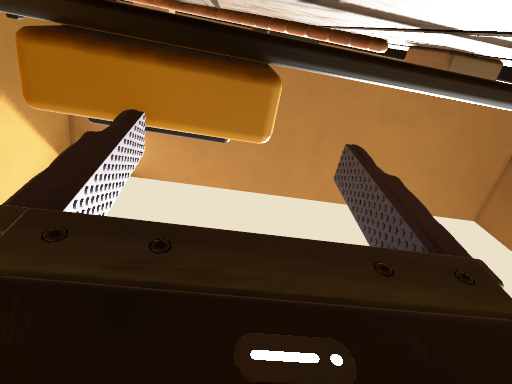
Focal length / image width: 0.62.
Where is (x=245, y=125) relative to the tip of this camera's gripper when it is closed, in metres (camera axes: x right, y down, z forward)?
(-0.002, -0.025, 0.057)

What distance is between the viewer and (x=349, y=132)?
10.998ft

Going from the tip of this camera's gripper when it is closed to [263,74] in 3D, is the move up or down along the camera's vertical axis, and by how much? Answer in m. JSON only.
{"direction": "up", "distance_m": 0.058}

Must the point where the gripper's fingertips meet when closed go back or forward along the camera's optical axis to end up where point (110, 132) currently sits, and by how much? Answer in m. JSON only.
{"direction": "back", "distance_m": 0.047}

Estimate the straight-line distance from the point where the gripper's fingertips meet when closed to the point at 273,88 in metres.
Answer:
0.070

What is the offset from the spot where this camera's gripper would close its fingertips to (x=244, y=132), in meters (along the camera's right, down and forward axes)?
(-0.003, -0.020, 0.060)

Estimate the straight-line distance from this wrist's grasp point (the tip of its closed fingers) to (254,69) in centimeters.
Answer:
7.8

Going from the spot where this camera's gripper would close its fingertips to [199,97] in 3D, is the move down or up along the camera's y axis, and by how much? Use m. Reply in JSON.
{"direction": "up", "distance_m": 0.042}

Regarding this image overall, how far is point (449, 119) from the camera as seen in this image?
11.064 feet

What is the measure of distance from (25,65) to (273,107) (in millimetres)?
167

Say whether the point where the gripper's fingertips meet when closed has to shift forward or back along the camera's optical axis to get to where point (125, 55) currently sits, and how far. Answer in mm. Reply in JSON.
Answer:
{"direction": "forward", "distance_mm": 30}

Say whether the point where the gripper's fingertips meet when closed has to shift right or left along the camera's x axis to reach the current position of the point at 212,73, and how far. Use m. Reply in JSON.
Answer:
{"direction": "left", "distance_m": 0.024}

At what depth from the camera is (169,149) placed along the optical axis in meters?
3.286

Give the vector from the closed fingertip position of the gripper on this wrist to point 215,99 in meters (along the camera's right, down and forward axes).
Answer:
(-0.023, -0.041, 0.047)

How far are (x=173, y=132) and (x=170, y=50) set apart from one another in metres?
0.067

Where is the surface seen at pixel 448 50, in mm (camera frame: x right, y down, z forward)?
(281, -207, 474)

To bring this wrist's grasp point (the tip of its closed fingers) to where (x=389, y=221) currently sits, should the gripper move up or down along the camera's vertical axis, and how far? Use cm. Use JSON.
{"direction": "down", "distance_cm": 3.7}

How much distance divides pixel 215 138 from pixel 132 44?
94 millimetres

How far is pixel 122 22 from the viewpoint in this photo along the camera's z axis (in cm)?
23.9

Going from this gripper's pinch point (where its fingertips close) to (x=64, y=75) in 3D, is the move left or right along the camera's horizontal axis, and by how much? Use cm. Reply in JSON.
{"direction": "left", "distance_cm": 12.2}
